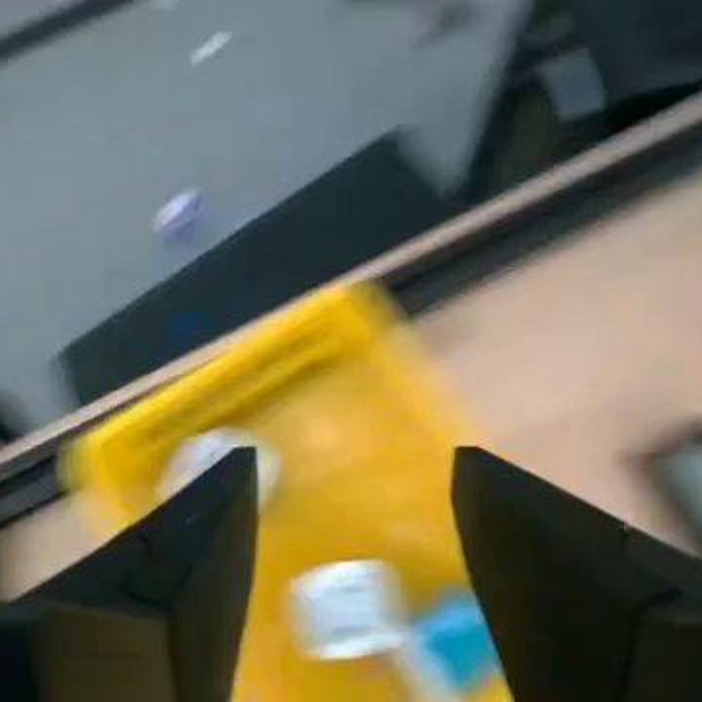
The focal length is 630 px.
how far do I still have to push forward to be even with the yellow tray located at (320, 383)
~14.0 cm
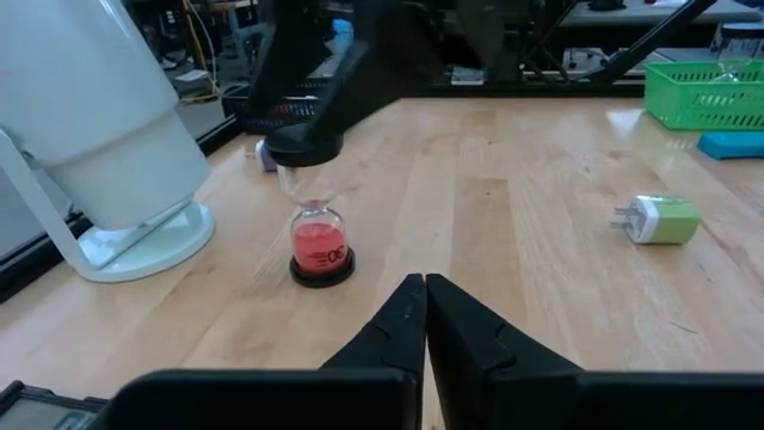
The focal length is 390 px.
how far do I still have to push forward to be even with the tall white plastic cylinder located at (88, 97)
~13.1 cm
